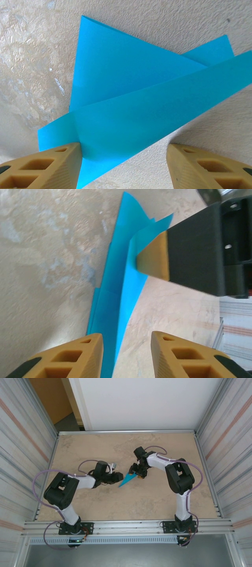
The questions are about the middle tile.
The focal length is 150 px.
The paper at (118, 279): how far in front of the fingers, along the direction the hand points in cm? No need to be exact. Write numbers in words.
six centimetres

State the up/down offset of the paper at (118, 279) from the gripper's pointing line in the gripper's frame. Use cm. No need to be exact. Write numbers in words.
up one centimetre

